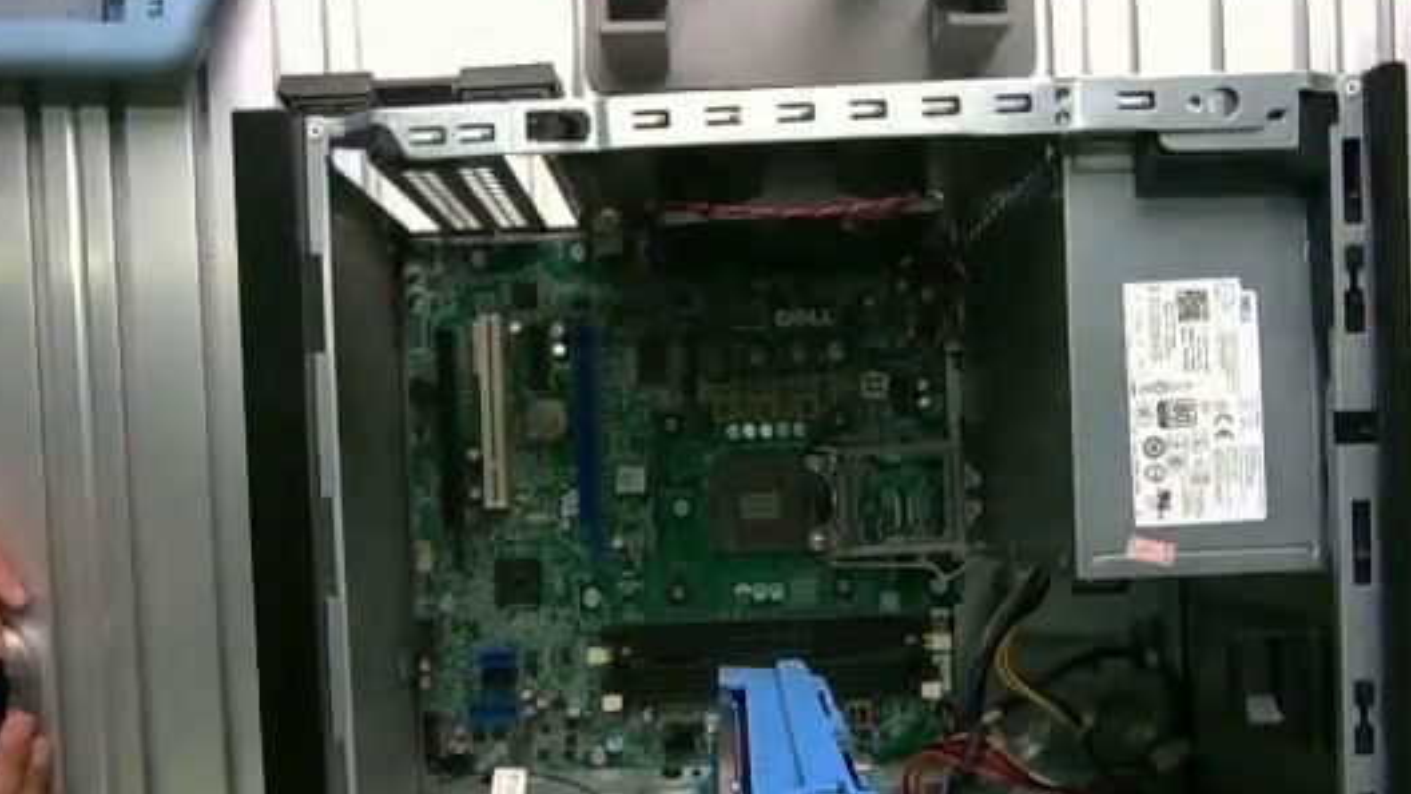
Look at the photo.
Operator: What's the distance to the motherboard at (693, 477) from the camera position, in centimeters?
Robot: 47.7
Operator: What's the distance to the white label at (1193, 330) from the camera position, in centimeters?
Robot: 33.4
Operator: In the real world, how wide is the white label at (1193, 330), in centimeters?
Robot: 4.3
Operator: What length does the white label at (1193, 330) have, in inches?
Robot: 3.0
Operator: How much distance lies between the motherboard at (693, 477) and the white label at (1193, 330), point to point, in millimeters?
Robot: 220
